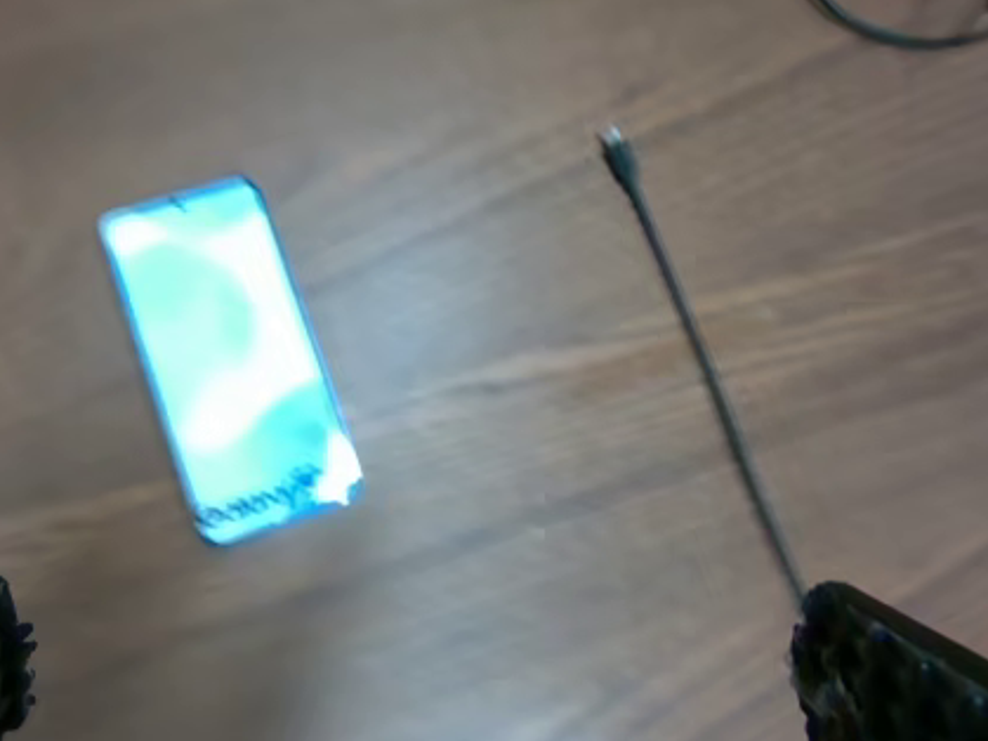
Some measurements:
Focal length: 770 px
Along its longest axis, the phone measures 6.3 inches.
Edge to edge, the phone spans 3.0 inches.
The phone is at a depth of 13.7 inches.
